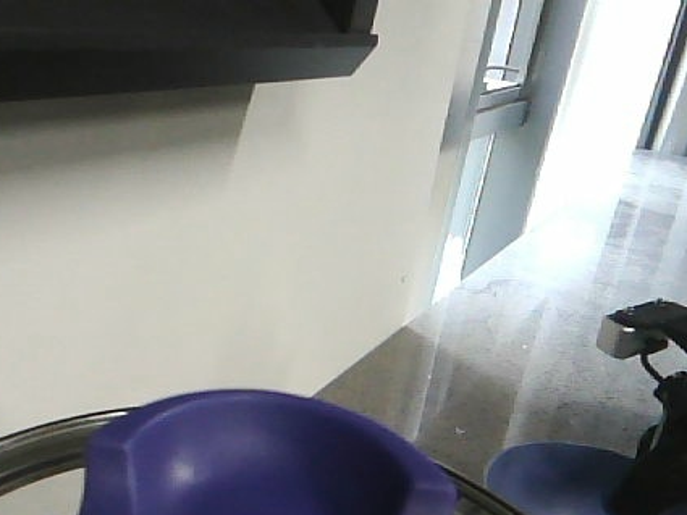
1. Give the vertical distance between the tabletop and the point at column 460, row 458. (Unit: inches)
Roughly 0.0 in
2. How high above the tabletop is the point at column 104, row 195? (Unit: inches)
Roughly 9.3 in
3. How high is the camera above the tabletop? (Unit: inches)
Roughly 13.8 in
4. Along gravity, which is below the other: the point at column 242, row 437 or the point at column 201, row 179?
The point at column 201, row 179
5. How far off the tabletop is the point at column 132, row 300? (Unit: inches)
Roughly 6.7 in
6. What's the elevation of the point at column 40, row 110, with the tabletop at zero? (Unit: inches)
Roughly 11.0 in
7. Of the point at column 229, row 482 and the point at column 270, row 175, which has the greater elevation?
The point at column 229, row 482
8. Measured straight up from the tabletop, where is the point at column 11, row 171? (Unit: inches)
Roughly 10.1 in
